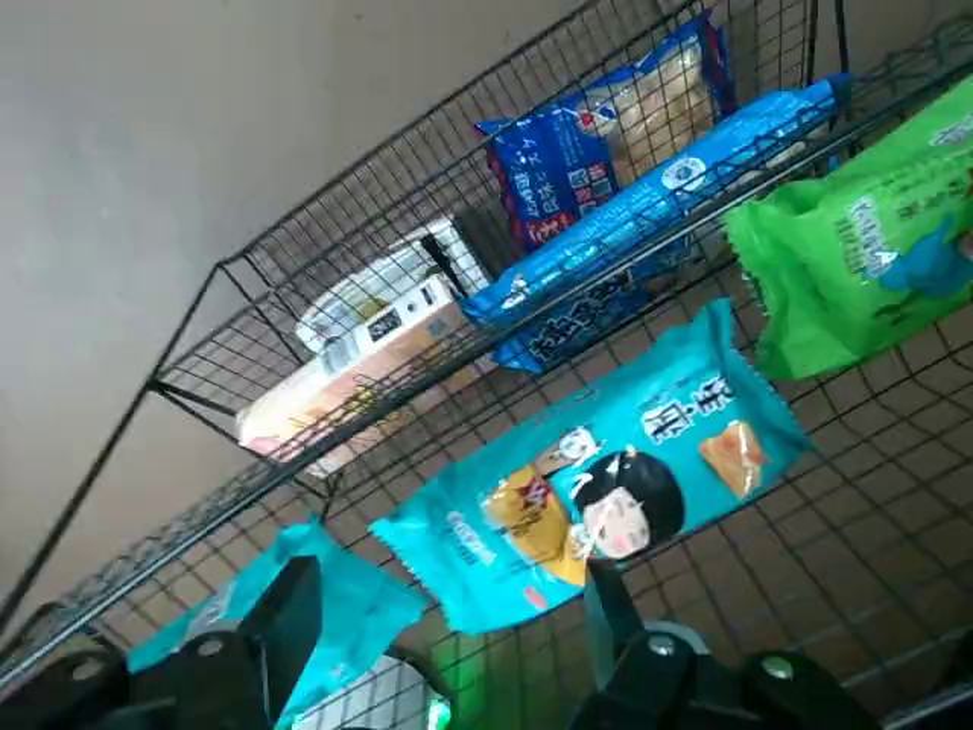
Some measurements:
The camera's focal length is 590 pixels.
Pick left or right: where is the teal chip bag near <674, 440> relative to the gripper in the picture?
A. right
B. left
A
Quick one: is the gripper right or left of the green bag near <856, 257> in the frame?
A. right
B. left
B
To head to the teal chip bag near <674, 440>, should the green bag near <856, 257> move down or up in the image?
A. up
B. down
B
